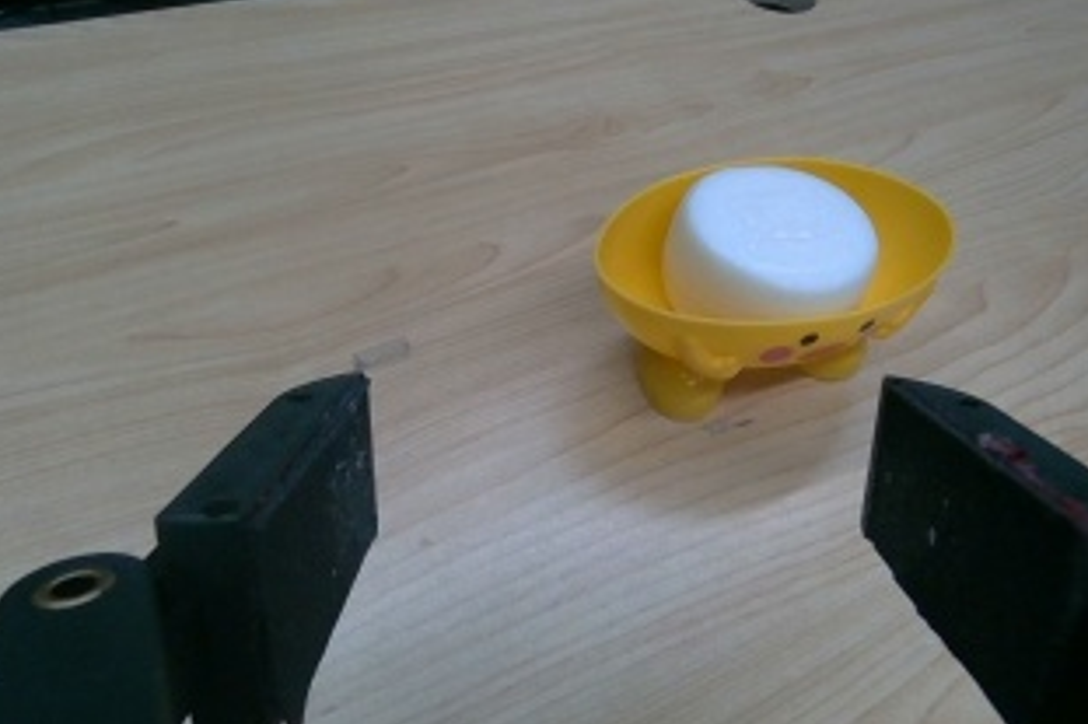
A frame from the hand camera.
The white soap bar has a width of 2.6 inches.
